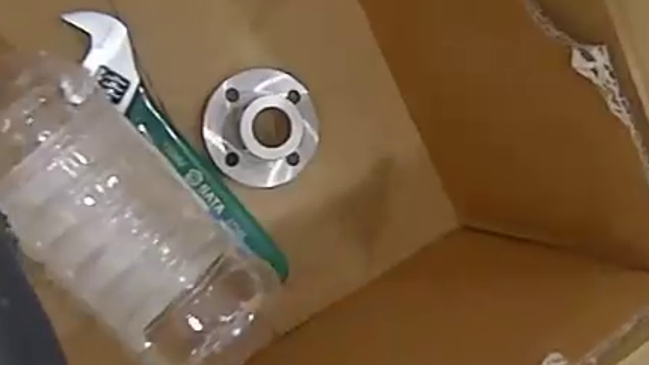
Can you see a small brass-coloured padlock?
No
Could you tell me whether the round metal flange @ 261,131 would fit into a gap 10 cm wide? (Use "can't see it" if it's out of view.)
Yes
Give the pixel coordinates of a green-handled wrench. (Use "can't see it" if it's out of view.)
166,147
